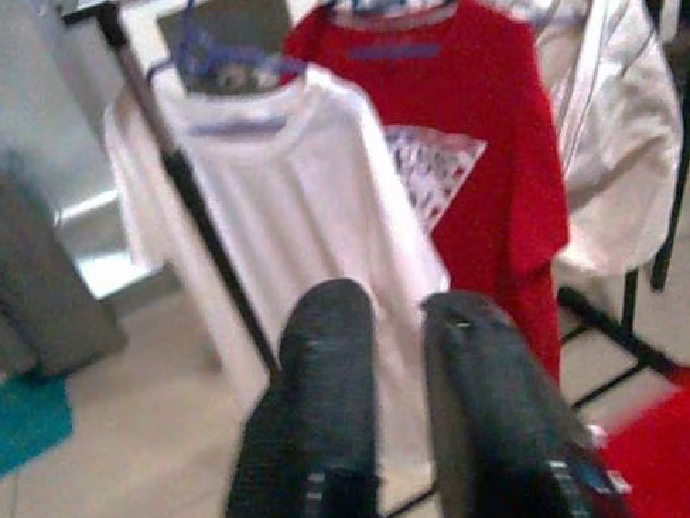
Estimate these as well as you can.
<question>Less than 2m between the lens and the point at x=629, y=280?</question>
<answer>Yes.</answer>
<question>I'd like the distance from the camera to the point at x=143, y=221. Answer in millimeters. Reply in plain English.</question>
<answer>From where the picture was taken, the point at x=143, y=221 is about 713mm away.</answer>
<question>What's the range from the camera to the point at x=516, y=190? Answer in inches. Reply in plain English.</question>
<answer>The point at x=516, y=190 sits 25in from the camera.</answer>
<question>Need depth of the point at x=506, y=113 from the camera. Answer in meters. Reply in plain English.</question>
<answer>The point at x=506, y=113 has a depth from the camera of 0.60m.</answer>
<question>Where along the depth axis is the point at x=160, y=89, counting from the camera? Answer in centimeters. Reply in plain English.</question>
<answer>The point at x=160, y=89 has a depth from the camera of 63cm.</answer>
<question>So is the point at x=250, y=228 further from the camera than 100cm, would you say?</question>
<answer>No.</answer>
